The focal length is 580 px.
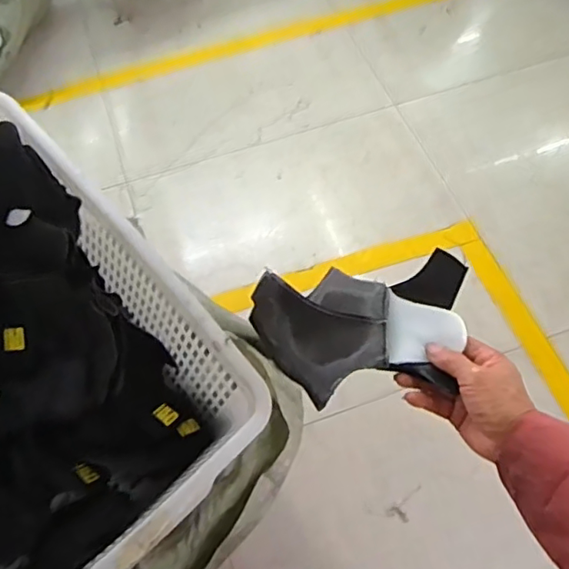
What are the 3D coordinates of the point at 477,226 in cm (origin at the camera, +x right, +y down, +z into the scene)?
(47.4, -14.2, 142.4)

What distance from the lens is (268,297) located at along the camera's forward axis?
23.81 inches

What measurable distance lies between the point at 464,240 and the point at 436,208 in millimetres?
108

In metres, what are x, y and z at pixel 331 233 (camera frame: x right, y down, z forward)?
(0.118, -0.127, 1.448)

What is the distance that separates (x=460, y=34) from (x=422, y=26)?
134mm

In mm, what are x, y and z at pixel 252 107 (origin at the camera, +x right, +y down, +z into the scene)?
(-93, -515, 1689)

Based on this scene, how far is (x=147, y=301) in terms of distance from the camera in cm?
78.4

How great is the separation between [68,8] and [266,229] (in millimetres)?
1095

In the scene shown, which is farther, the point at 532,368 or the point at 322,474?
the point at 532,368

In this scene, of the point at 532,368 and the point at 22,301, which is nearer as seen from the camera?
the point at 22,301

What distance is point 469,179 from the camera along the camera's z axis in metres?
1.467

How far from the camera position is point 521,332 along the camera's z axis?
4.227ft

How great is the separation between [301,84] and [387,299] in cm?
126.4

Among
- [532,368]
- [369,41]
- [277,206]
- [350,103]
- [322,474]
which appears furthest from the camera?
[369,41]

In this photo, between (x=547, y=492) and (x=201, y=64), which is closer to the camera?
(x=547, y=492)

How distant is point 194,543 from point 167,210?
3.185ft

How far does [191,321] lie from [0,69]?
1.288 metres

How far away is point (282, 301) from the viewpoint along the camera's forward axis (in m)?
0.600

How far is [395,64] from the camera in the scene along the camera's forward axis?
167.2 cm

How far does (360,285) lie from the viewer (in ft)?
1.999

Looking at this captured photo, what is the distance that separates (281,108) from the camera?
1668 millimetres

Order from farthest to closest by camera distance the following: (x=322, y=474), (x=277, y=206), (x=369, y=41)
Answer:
(x=369, y=41)
(x=277, y=206)
(x=322, y=474)

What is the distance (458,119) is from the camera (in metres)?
1.563
